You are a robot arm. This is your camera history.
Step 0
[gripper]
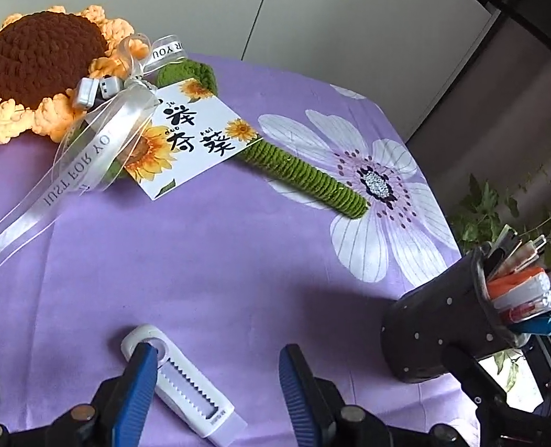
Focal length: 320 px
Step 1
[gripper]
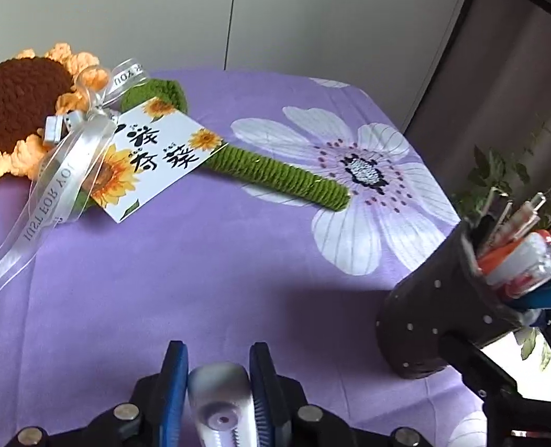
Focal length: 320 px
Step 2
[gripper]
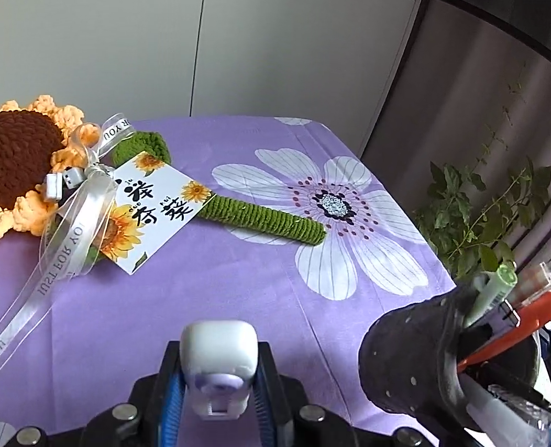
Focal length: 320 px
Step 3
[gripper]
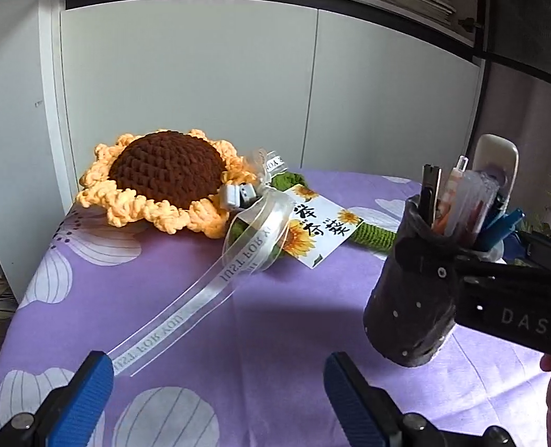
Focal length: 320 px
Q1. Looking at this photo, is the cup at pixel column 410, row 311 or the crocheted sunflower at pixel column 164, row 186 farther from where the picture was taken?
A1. The crocheted sunflower.

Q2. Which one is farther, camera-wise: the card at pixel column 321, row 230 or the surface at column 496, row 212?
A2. The card at pixel column 321, row 230.

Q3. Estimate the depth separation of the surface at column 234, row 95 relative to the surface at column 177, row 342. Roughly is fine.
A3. 17 inches.

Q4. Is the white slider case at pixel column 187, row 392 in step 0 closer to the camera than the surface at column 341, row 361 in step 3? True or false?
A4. False.

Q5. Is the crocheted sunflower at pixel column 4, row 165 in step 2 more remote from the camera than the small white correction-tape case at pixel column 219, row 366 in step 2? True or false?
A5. True.

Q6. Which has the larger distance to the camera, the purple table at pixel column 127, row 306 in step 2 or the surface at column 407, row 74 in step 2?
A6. The surface at column 407, row 74 in step 2.

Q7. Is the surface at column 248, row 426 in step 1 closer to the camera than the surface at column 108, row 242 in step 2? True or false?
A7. True.

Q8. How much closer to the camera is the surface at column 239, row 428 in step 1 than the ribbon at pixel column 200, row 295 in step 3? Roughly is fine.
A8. 6 inches.

